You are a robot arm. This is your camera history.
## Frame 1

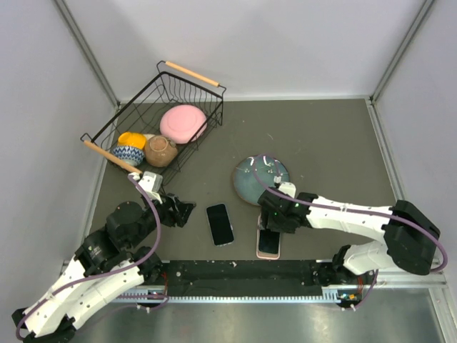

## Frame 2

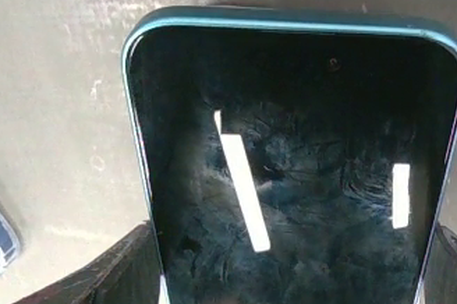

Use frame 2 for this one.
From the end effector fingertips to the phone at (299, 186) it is 1.1 inches.
